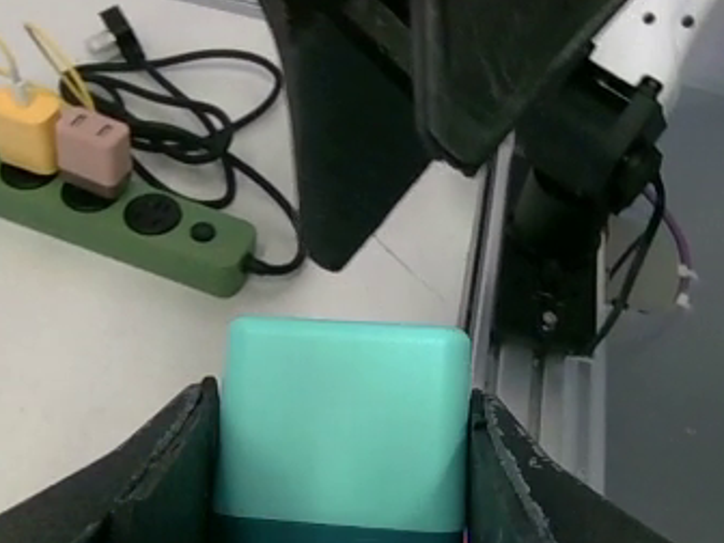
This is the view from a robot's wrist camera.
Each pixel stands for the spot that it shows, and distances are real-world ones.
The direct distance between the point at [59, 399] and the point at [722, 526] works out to 0.394 m.
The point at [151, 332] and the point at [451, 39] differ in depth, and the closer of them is the point at [451, 39].
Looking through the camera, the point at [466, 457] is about 0.133 m away.
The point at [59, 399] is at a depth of 0.485 m.
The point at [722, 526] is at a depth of 0.483 m.
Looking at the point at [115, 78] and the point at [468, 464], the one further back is the point at [115, 78].
